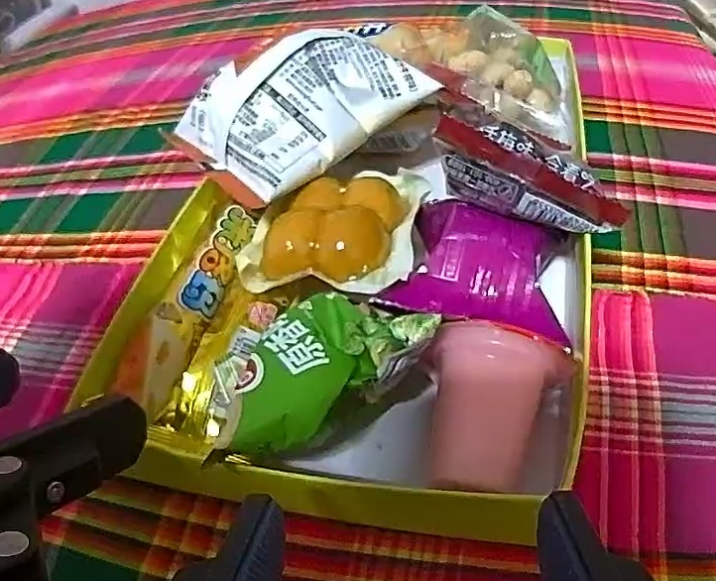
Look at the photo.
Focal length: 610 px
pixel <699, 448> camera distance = 6.5 in
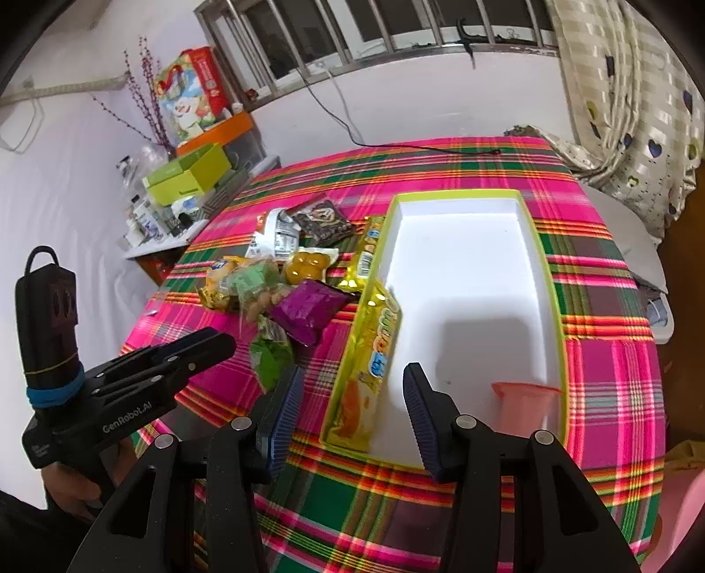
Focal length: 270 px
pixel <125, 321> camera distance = 38.7 in
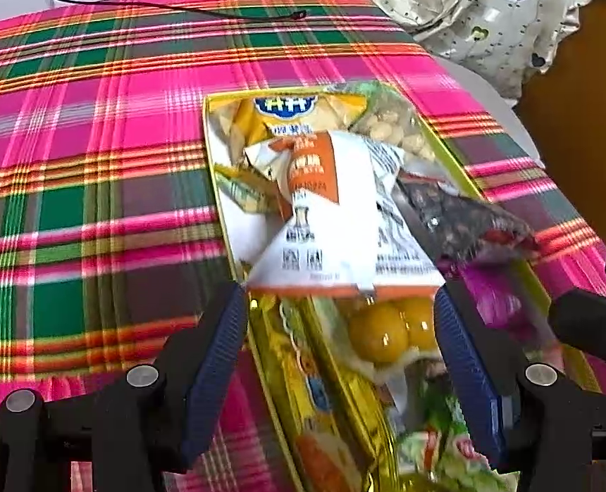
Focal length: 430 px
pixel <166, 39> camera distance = 15.9 in
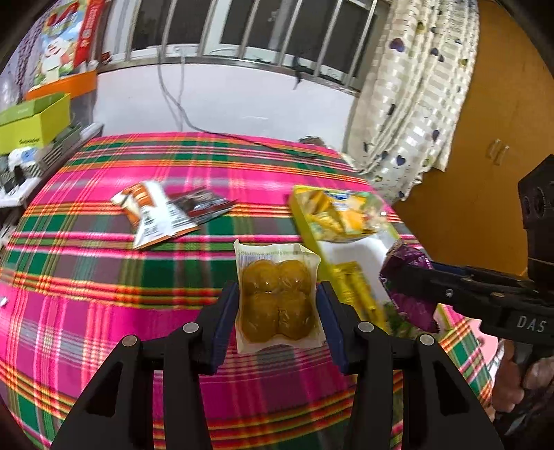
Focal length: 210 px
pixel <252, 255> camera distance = 5.4 in
